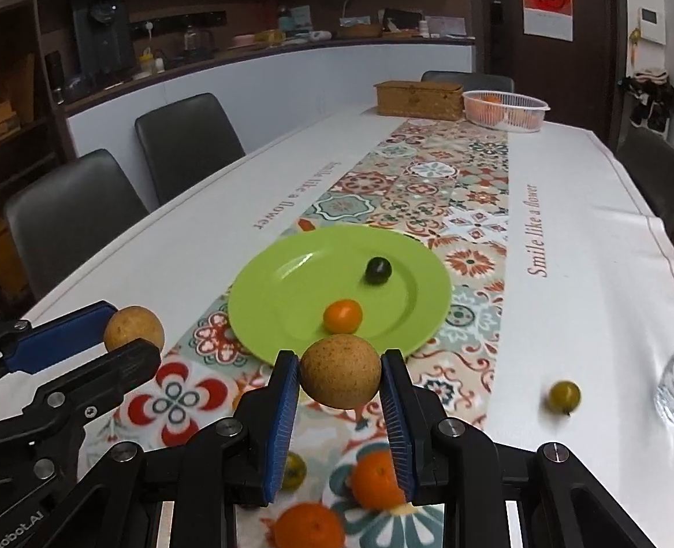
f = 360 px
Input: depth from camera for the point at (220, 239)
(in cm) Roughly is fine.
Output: ~48 cm
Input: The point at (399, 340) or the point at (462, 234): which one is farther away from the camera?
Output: the point at (462, 234)
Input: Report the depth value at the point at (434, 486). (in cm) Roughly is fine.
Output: ~6 cm
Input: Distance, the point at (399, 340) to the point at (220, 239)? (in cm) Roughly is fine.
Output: ~31 cm
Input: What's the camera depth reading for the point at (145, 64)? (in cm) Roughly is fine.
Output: ~120 cm
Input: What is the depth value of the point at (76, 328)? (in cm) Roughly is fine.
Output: ~12 cm
